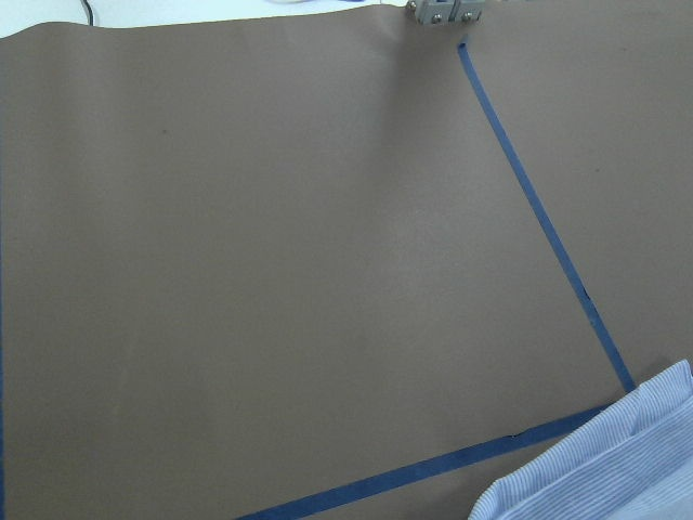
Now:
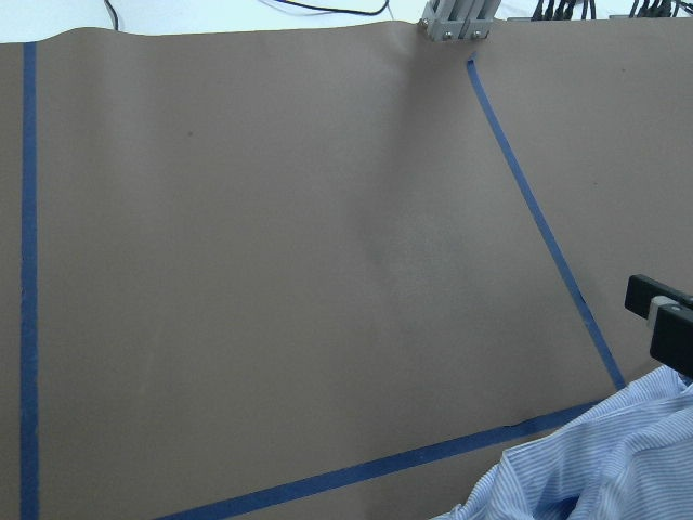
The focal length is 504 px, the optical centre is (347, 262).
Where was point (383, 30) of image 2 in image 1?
[369, 15]
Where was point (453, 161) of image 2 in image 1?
[445, 152]
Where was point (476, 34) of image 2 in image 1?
[468, 15]
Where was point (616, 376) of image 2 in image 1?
[625, 377]
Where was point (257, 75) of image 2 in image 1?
[235, 66]
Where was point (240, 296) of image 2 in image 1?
[220, 304]
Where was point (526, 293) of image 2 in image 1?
[527, 290]
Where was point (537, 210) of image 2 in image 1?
[537, 201]
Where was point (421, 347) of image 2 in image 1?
[416, 353]
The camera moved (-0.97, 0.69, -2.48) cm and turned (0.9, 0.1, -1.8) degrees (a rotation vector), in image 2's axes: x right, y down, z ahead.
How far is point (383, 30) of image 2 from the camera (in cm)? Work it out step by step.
In image 1: (369, 15)
Lens distortion: small
Corrected for the turn = (369, 15) rotated by (-0.9, -0.1, 1.8) degrees = (376, 26)
Shift in x = 376 - 383 = -7 px, too small to triangulate
Depth ≈ 50.3 cm
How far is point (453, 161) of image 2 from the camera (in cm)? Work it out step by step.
In image 1: (445, 152)
Lens distortion: small
Corrected for the turn = (445, 152) rotated by (-0.9, -0.1, 1.8) degrees = (447, 163)
Shift in x = 447 - 453 = -6 px, too small to triangulate
Depth ≈ 44.8 cm
